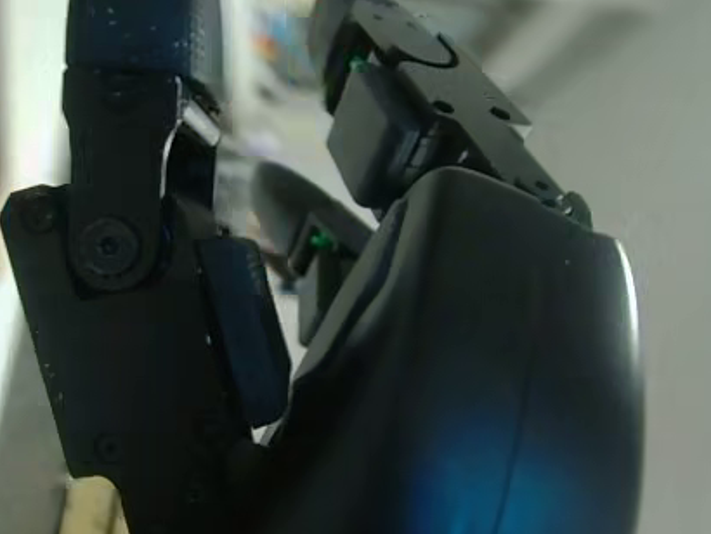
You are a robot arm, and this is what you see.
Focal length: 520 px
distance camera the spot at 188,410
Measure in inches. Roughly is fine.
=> 3
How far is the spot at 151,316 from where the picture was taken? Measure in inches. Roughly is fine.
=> 3
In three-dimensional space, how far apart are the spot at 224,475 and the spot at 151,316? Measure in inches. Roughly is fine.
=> 1
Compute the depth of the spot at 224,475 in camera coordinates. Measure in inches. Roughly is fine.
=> 3
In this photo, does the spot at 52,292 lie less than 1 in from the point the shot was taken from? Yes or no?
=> No.
